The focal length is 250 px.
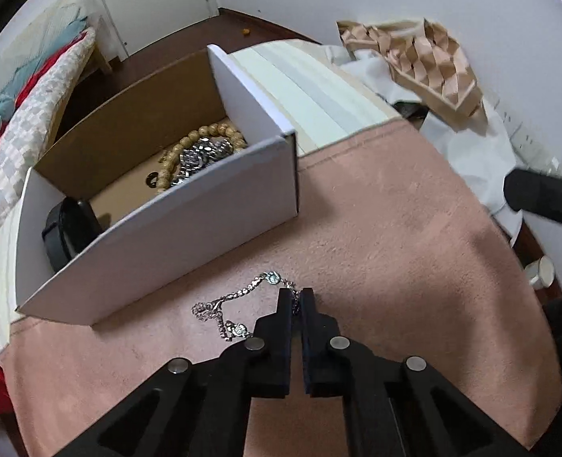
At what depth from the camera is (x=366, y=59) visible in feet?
1.830

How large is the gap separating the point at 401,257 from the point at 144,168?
208mm

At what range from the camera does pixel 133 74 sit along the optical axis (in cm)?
119.9

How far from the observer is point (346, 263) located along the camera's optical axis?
0.456ft

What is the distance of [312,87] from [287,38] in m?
1.287

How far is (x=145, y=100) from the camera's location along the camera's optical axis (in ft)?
0.476

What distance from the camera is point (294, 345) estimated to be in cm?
12.4

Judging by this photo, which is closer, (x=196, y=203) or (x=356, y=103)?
(x=196, y=203)

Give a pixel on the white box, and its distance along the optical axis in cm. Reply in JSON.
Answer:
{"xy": [195, 230], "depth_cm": 11.1}

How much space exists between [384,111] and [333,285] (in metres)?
0.159

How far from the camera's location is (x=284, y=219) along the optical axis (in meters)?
0.150

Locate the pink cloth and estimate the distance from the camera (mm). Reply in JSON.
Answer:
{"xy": [372, 238], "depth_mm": 143}

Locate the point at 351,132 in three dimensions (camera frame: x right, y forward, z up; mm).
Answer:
(55, 180, 77)

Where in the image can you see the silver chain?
[232,307]

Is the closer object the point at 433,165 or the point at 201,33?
the point at 433,165

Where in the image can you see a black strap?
[67,234]

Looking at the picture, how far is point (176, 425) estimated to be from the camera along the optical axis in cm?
4.6

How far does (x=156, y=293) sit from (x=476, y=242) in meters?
0.221

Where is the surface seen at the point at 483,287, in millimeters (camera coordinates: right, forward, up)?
(136, 121, -40)

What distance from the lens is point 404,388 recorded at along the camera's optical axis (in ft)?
0.187
